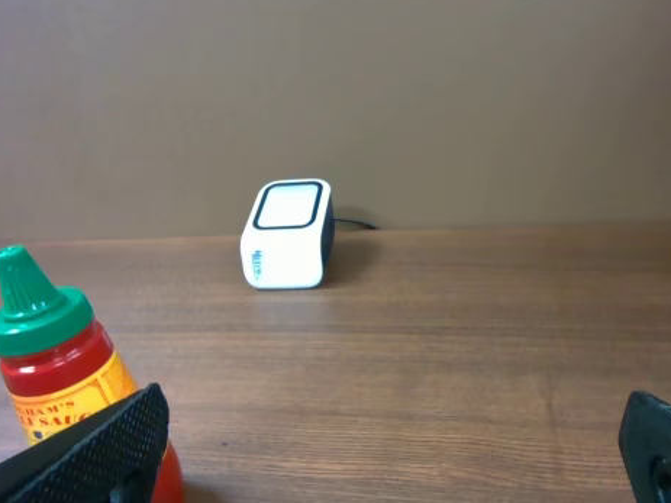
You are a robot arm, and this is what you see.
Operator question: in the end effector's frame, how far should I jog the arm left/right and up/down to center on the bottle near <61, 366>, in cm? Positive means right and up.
(-15.0, -6.7)
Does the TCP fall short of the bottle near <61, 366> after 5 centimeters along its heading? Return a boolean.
true
